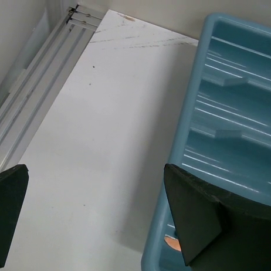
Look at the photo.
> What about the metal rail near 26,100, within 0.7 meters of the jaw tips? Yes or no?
Yes
